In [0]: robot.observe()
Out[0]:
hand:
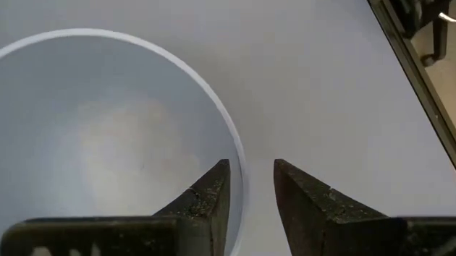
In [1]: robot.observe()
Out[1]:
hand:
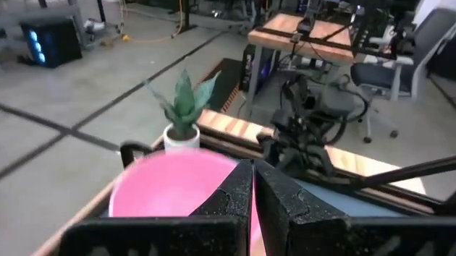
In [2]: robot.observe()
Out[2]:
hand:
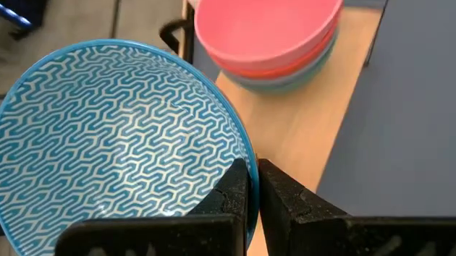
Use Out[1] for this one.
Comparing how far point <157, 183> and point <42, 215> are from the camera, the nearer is point <157, 183>.
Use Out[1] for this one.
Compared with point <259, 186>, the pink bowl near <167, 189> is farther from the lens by 19.6 centimeters.
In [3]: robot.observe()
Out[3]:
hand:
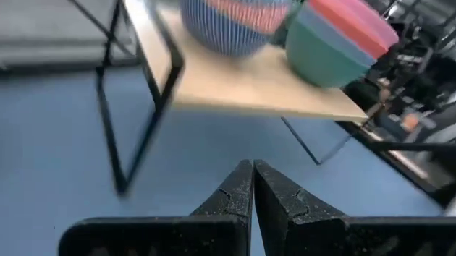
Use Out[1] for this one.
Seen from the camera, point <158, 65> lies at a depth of 296.8 centimeters.
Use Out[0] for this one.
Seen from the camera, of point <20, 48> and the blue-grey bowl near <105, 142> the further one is the blue-grey bowl near <105, 142>.
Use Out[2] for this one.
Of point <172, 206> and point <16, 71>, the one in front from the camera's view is point <172, 206>.
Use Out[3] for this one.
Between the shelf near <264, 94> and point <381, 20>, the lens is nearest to the shelf near <264, 94>.
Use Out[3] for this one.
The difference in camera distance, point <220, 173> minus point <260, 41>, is 12.8 centimeters.
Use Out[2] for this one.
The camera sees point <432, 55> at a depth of 42.1 centimeters.
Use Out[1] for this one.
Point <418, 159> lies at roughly 200.7 centimeters from the camera.
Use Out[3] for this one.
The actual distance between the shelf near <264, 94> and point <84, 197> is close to 24.9 centimeters.
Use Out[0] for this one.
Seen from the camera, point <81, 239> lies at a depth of 3.6 centimeters.
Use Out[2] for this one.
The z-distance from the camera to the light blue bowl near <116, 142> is 14.4 centimeters.
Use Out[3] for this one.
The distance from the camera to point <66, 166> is 30.0 centimeters.
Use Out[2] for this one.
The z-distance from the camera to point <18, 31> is 252.1 centimeters.
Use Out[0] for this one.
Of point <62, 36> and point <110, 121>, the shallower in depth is point <62, 36>.
